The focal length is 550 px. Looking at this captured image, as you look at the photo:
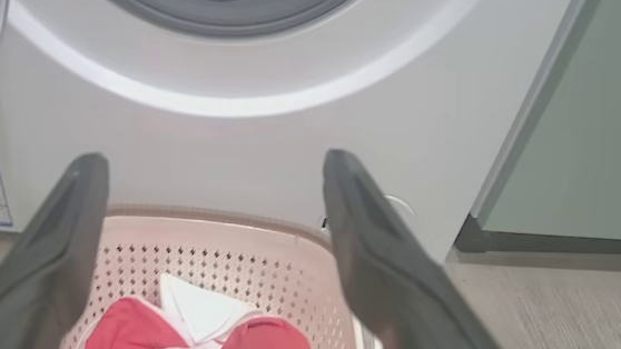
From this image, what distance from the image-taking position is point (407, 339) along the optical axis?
2.82 inches

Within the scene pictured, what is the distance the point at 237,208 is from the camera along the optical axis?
0.633 metres

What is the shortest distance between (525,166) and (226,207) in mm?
337

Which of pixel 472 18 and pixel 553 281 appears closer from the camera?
pixel 472 18

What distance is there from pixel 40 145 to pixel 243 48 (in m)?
0.245

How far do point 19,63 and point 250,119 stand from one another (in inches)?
9.15

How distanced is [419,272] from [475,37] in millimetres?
471

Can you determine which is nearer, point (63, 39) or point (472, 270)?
point (63, 39)

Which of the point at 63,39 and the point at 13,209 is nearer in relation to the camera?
the point at 63,39

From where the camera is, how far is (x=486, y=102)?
1.837ft

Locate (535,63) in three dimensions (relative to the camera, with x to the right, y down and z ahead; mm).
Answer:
(208, -104, 535)

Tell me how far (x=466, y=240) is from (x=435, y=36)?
1.142 feet

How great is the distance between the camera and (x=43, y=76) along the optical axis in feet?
1.626

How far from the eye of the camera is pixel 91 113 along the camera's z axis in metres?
0.531

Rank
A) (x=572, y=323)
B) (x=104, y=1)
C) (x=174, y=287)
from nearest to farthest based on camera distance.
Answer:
(x=104, y=1) < (x=174, y=287) < (x=572, y=323)

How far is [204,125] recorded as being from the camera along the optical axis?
0.550 m

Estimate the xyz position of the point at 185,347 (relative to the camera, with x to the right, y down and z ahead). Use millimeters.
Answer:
(-125, 172, 540)

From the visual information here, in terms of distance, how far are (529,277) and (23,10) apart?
2.323 feet

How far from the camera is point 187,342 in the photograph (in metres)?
0.562

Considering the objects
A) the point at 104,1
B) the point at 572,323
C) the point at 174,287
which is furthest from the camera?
the point at 572,323

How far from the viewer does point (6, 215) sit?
0.620 metres

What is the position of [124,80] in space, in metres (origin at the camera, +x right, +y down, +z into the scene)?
(-0.186, -0.094, 0.523)

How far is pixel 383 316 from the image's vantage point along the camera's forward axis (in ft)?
0.260
